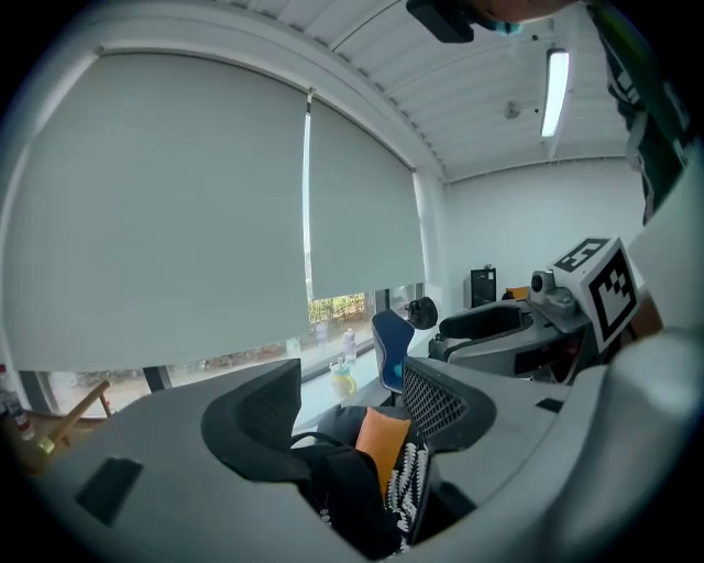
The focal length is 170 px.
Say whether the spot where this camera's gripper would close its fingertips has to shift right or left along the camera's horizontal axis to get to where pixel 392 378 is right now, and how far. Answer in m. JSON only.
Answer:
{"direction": "right", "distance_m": 0.246}

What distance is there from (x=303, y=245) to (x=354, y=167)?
97.3 centimetres

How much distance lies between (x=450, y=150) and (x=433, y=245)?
1849 mm

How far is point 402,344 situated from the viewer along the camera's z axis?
3.987 feet

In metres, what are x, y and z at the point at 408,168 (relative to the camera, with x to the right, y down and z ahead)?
(0.873, -1.730, 2.318)

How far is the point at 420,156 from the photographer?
7.131ft

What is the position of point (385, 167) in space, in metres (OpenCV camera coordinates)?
(0.384, -1.333, 1.799)

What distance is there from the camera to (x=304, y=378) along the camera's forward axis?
3.358ft

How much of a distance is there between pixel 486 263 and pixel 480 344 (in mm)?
3524

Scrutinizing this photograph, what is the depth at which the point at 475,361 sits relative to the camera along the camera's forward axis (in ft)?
0.350

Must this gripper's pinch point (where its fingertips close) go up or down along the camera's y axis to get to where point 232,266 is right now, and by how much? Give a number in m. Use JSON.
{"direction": "up", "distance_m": 0.103}

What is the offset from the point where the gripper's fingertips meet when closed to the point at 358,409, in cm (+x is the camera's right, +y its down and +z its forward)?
(1.2, 63.2, 61.0)

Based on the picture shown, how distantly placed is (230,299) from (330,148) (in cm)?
135.2

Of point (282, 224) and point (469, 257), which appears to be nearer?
point (282, 224)

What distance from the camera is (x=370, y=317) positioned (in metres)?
1.791

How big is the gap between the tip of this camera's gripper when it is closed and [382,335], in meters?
1.109

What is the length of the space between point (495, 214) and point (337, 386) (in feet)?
12.213

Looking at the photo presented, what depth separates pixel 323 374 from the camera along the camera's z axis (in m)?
1.126

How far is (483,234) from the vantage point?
268.4 centimetres

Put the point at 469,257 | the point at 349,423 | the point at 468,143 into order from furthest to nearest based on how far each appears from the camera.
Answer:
the point at 469,257
the point at 468,143
the point at 349,423

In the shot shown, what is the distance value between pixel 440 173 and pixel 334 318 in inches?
126.99

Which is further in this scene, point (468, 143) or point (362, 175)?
point (468, 143)

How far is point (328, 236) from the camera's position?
3.780ft

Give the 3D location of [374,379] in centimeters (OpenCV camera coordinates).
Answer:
(14.0, 70.9, 102.4)

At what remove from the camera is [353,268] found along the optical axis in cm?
131.5

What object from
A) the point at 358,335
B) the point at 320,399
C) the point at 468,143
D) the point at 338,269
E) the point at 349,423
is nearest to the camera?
the point at 349,423

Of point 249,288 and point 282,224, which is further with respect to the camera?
point 282,224
